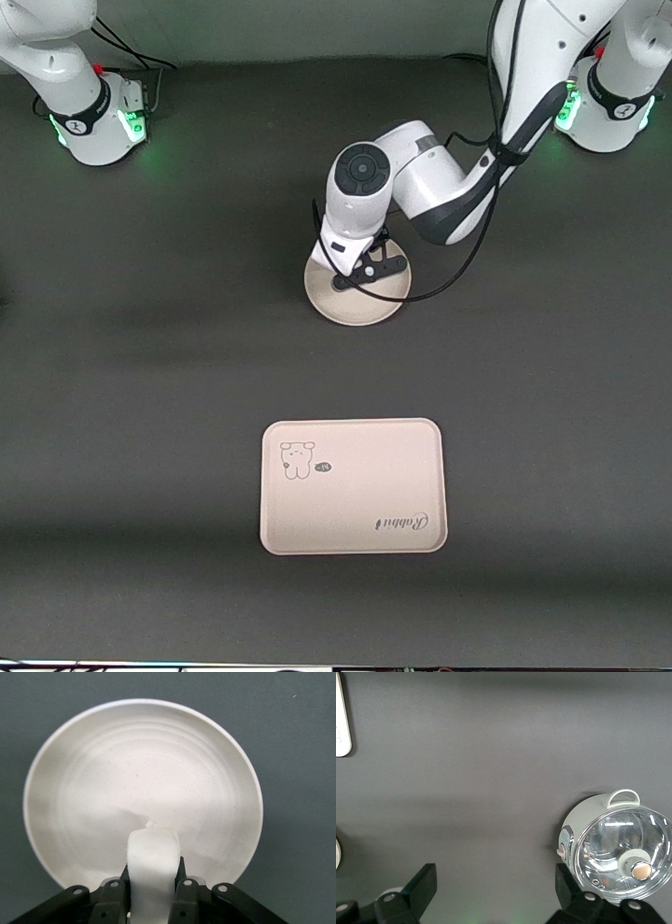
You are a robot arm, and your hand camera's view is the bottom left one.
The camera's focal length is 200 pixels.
The bun seen at (153, 853) and the surface at (234, 790): how much farther off is the second one, in millimeters?
about 49 mm
Estimate the camera's range to the round cream plate seen at (142, 766). [millimeters]
about 180 mm
Quick one: the surface at (132, 802) or the surface at (108, 740), which is farther out from the camera?
the surface at (132, 802)
How far does the camera sit from the surface at (18, 710), in millimeters?
about 166 mm
Need depth of the surface at (112, 767) from the camera. [millimeters]
about 176 mm
